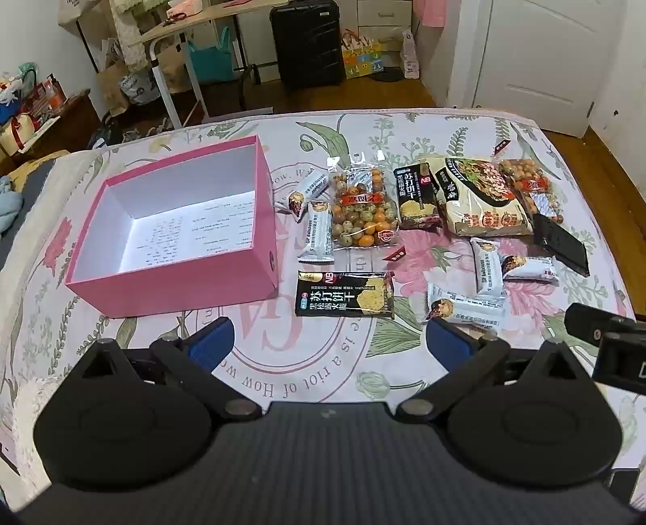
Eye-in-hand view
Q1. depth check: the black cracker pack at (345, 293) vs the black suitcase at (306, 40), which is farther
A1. black suitcase

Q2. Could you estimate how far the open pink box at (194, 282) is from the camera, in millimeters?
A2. 323

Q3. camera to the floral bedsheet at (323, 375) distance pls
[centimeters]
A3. 32.2

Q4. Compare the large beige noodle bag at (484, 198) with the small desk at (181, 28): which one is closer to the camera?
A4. large beige noodle bag

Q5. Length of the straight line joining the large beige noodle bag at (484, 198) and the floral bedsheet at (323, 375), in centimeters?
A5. 32.6

